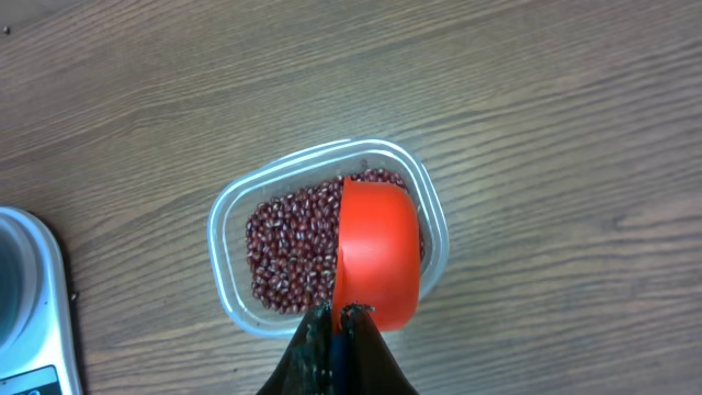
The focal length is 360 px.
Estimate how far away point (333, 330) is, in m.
0.079
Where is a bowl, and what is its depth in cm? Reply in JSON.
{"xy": [340, 158], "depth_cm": 25.6}
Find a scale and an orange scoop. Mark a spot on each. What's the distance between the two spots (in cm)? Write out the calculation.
Scale: at (37, 354), depth ≈ 31.1 cm
Orange scoop: at (378, 226), depth ≈ 12.7 cm
Gap in the image plane ≈ 31.2 cm
Depth gap = 31.1 − 12.7 = 18.4 cm
Total distance = √(gap in the image plane² + depth gap²) = √(31.2² + 18.4²) = 36.2 cm
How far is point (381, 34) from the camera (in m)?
0.337
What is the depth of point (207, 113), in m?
0.351
